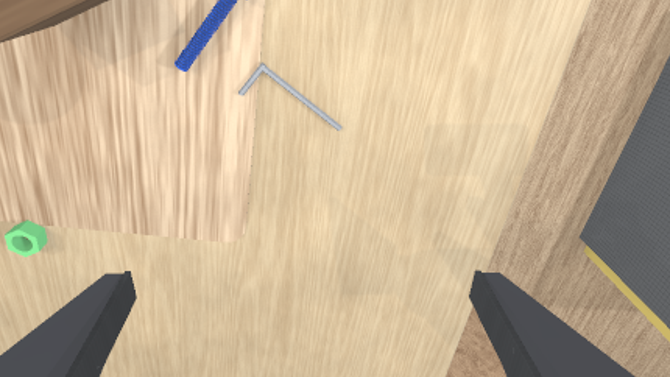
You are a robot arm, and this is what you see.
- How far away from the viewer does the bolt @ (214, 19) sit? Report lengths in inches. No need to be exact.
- 7 in from the camera.
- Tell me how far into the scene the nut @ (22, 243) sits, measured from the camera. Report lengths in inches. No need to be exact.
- Close to 10 in.
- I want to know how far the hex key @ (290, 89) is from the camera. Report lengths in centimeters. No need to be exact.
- About 21 cm.
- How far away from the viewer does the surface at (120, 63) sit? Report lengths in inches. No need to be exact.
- Roughly 8 in from the viewpoint.
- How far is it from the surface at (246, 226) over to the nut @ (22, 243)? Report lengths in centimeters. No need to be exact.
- It comes to 15 cm.
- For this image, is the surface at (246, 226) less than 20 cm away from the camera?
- no
